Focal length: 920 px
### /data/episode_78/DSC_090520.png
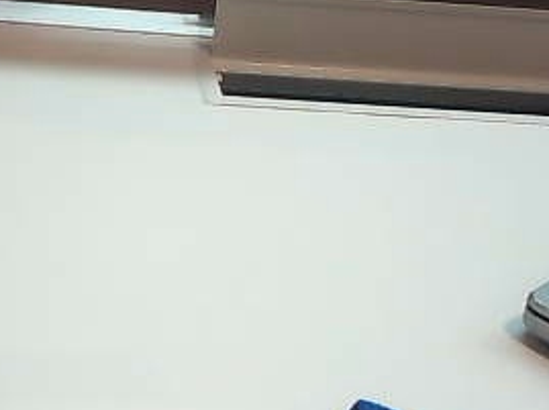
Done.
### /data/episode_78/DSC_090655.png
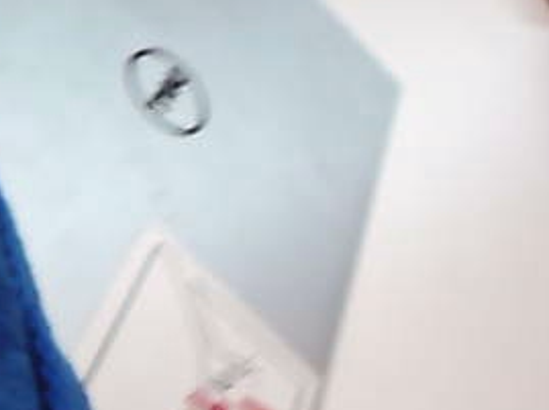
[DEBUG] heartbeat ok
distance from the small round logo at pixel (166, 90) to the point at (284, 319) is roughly 103mm
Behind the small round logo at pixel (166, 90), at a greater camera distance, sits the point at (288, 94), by 69mm.
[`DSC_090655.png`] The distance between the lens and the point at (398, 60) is 600mm.
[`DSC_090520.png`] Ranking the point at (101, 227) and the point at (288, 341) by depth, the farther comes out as the point at (101, 227).
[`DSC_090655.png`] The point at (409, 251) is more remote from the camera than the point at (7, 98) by 185mm.
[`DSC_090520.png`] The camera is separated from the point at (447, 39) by 786mm.
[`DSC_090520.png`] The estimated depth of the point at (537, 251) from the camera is 527mm.
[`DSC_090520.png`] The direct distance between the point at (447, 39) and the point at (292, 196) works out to 302mm.
